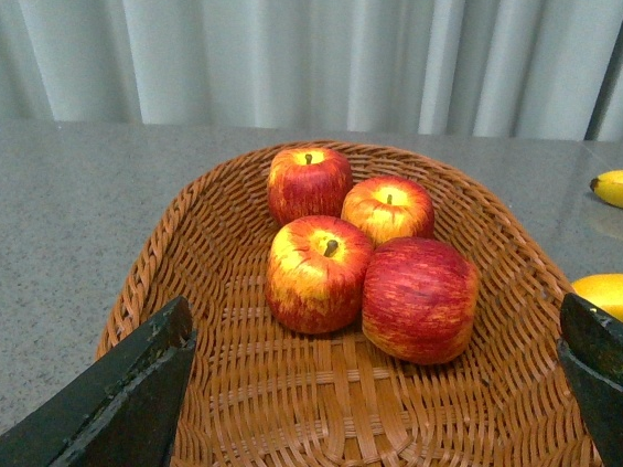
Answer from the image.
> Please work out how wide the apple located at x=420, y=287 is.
about 5.9 cm
